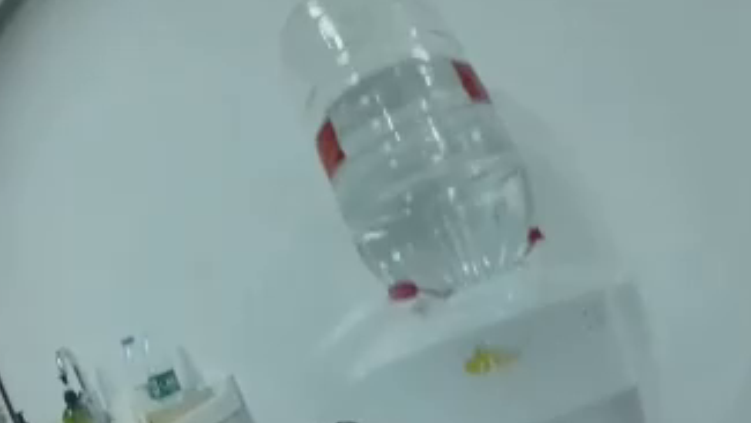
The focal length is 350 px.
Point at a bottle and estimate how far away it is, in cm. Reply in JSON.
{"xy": [424, 149], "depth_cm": 35.7}
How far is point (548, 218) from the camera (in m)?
0.581
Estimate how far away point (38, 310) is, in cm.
111.6
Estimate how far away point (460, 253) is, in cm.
36.5
